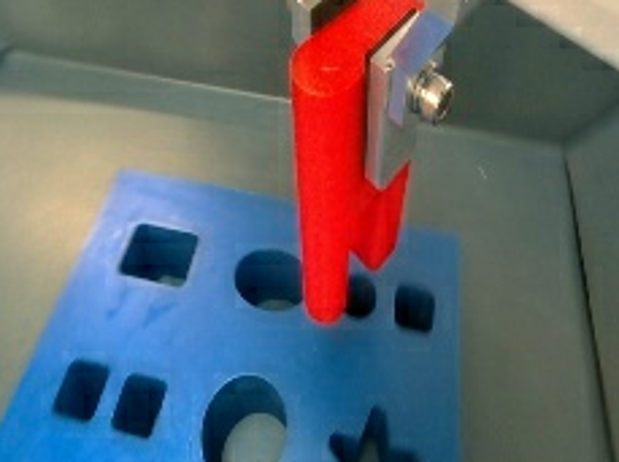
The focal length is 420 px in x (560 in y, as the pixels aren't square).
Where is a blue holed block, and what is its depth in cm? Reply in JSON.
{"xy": [182, 320], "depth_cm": 23.7}
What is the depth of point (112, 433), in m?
0.21
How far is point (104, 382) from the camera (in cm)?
23.2
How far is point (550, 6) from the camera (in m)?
0.07
